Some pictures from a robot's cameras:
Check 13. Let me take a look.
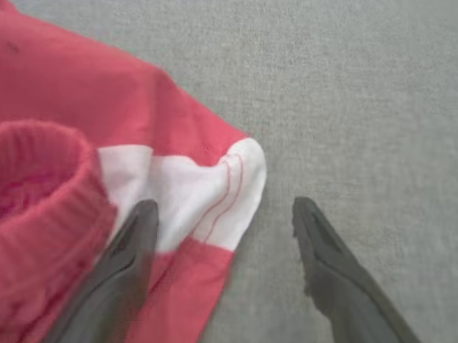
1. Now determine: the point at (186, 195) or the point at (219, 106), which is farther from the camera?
That's the point at (219, 106).
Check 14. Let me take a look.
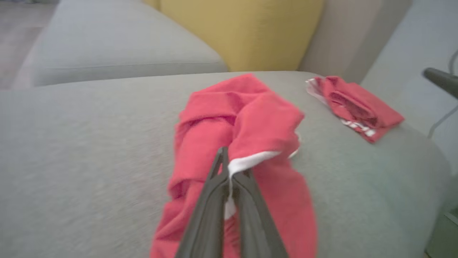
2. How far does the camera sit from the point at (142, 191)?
Close to 0.165 m.
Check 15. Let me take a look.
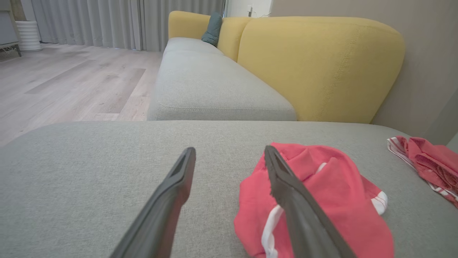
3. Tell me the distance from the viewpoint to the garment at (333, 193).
Roughly 0.157 m.
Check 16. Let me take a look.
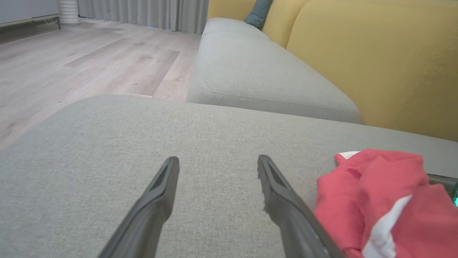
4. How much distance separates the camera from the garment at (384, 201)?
0.137 m from the camera.
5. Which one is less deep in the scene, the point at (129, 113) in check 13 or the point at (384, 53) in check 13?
The nearer one is the point at (129, 113) in check 13.
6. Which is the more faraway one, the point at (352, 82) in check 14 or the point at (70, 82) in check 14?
The point at (352, 82) in check 14 is the farther one.
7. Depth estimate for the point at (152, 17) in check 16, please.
Estimated at 3.293 m.
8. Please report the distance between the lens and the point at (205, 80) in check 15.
Somewhere near 0.715 m.
